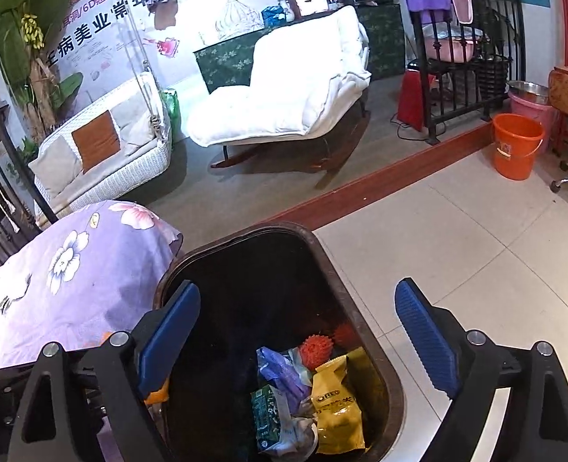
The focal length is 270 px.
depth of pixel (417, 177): 1.20m
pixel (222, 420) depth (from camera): 0.30m
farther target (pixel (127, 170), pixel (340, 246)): pixel (127, 170)
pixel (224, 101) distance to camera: 1.25m
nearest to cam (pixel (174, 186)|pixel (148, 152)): pixel (148, 152)
